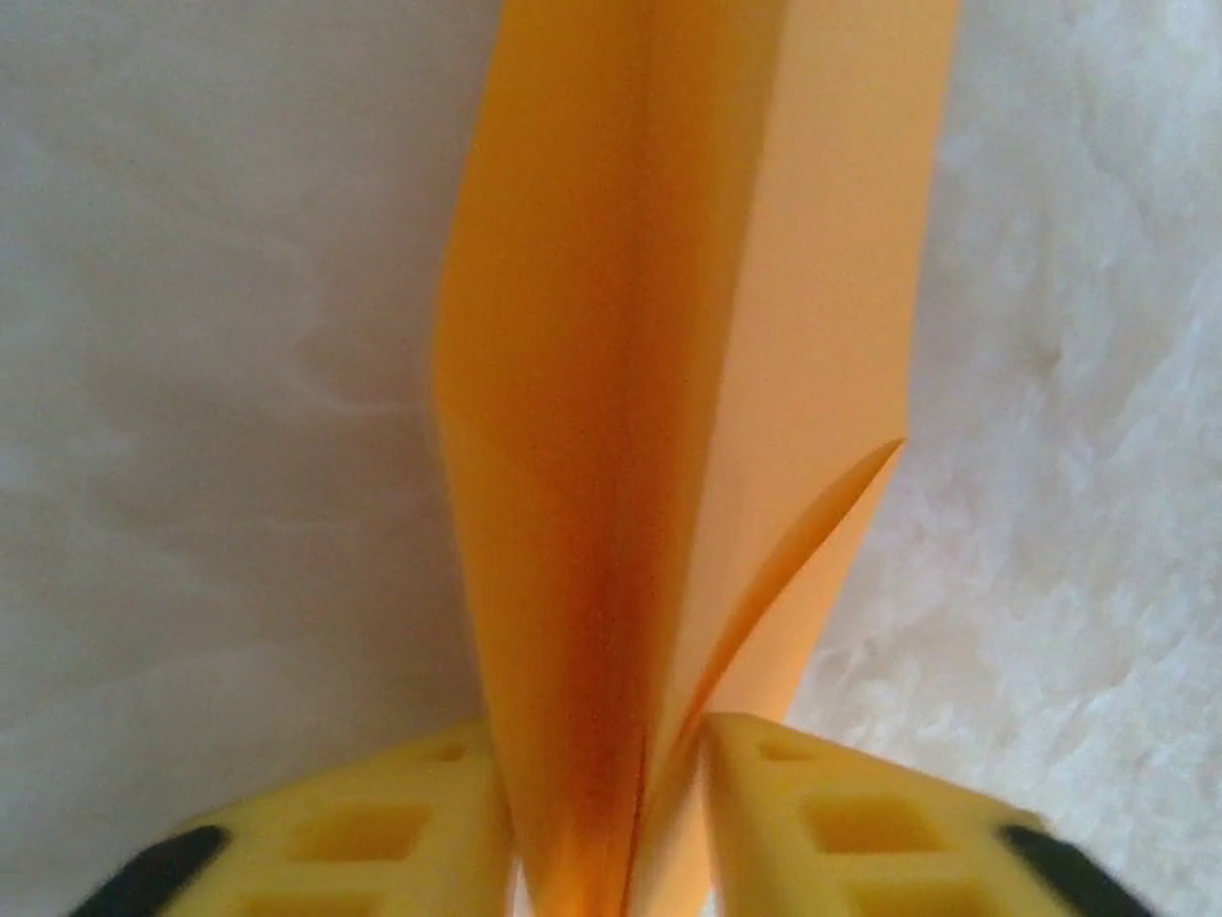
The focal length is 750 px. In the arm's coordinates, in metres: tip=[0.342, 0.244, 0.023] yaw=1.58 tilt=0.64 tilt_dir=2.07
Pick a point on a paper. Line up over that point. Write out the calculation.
Paper: pixel (684, 256)
Where the gripper would land: (606, 742)
Offset right in the picture ~ 0.023 m
Offset up in the picture ~ 0.062 m
Picture right, in the arm's axes = (cos(yaw), sin(yaw)) = (cos(1.58), sin(1.58)) = (-0.009, 1.000)
Picture up, in the arm's axes = (-sin(yaw), cos(yaw)) = (-1.000, -0.009)
Move = offset right * picture right + offset up * picture up = 0.023 * (-0.009, 1.000) + 0.062 * (-1.000, -0.009) = (-0.062, 0.022) m
Target = tip + move = (0.342, 0.244) + (-0.062, 0.022) = (0.280, 0.266) m
Distance to move = sqrt((-0.062)**2 + 0.022**2) = 0.066 m
Lined up already (within 0.02 m)? 0.066 >= 0.02, so no
